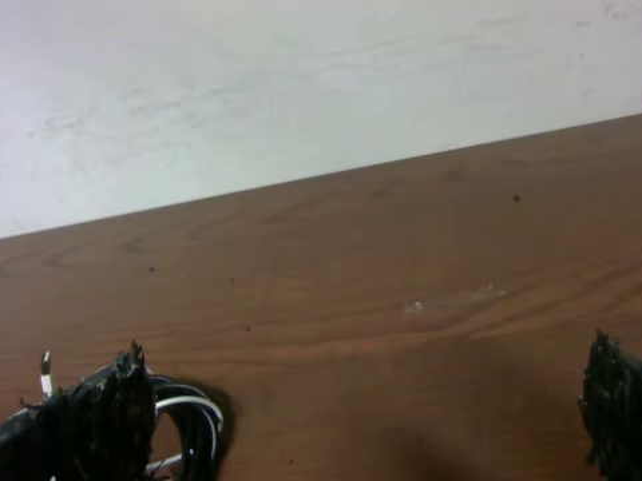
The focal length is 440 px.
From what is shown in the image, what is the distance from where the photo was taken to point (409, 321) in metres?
0.339

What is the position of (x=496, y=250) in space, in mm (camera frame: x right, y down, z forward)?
(161, 9, 384)

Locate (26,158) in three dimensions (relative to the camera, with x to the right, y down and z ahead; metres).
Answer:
(-0.401, -0.113, 0.625)

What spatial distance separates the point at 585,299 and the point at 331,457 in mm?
216

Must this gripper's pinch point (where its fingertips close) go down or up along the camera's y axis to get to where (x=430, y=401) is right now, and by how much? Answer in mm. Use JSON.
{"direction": "down", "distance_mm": 70}

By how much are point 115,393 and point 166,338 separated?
0.336 metres

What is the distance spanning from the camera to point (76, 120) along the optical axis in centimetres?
59.4

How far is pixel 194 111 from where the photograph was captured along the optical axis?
57.8cm

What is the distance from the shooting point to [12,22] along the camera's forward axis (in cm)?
53.8

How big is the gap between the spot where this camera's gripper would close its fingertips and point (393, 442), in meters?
0.189

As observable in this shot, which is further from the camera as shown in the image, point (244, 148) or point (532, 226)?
point (244, 148)

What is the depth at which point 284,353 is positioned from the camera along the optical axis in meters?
0.346

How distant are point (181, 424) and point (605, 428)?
0.917 feet

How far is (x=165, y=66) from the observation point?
1.808ft

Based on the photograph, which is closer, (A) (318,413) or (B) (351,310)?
(A) (318,413)

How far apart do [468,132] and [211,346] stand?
0.427 metres

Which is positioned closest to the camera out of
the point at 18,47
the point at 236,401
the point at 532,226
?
the point at 236,401

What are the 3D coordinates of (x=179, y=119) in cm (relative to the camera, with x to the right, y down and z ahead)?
(-18.3, -15.9, 58.4)

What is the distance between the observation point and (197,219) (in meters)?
0.601

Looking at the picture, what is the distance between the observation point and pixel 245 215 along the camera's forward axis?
0.573m

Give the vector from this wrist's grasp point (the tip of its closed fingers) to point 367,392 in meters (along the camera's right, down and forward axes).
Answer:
(0.024, 0.069, 0.200)

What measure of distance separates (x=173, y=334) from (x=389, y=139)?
0.367m

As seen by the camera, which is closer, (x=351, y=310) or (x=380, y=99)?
(x=351, y=310)

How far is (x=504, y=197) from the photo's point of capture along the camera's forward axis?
0.456 meters

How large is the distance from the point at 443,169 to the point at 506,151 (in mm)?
88

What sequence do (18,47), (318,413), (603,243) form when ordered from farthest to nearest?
1. (18,47)
2. (603,243)
3. (318,413)

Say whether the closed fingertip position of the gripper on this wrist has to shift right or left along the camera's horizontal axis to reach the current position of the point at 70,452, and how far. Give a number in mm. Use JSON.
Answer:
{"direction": "left", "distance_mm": 49}
